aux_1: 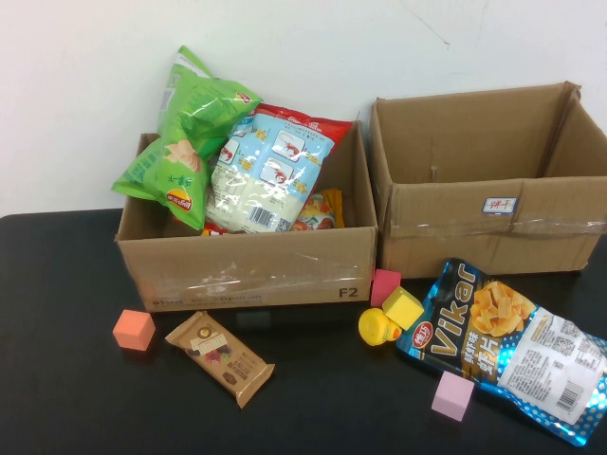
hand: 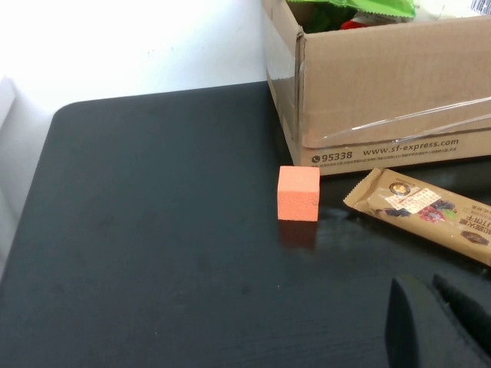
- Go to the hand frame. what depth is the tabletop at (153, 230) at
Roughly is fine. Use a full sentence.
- The camera sees the tabletop at (153, 230) at a depth of 41 centimetres.
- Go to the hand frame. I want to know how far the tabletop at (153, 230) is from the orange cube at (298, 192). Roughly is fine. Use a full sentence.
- The segment joining the tabletop at (153, 230) and the orange cube at (298, 192) has a length of 13 centimetres.
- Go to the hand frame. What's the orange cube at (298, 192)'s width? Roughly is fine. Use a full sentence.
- The width across the orange cube at (298, 192) works out to 4 centimetres.
